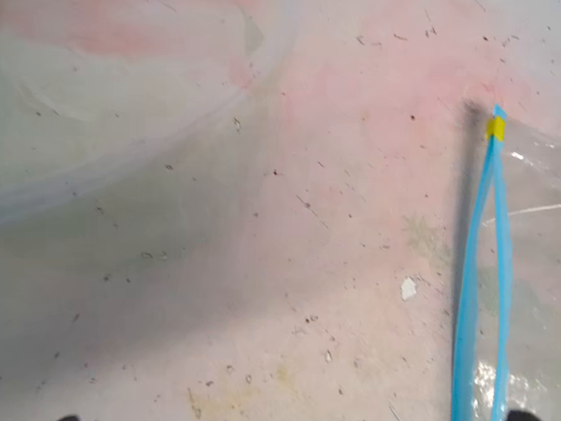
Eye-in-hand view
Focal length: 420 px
Give the range difference of the surface at x=531, y=222 relative to the surface at x=48, y=240. (in cm) A rough figure will do. Spell it out.
=> Five centimetres.
Give the range difference of the surface at x=354, y=32 relative to the surface at x=458, y=318. (in cm) A rough figure will do. Spell it out.
=> Four centimetres.
From where this photo was taken, how far away is the surface at x=76, y=151 (cm)? A rough figure will do. Spell it out.
=> Twenty-four centimetres.
distance from camera to the surface at x=537, y=411 (cm)? A rough figure will do. Spell it out.
=> Twenty-four centimetres.
depth from camera for the surface at x=215, y=170
(in cm) A rough figure will do. Spell it out.
=> Twenty-five centimetres.
